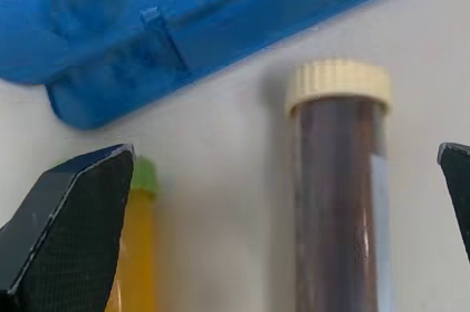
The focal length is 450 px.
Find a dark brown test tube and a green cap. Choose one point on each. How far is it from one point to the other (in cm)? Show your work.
Dark brown test tube: pixel (339, 97), depth ≈ 13.1 cm
Green cap: pixel (143, 172), depth ≈ 14.7 cm
Difference across the image ≈ 6.6 cm
Depth difference = 14.7 − 13.1 = 1.6 cm
Total distance = √(difference across the image² + depth difference²) = √(6.6² + 1.6²) = 6.8 cm
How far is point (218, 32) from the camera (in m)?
0.15
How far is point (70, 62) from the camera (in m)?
0.13
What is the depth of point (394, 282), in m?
0.14
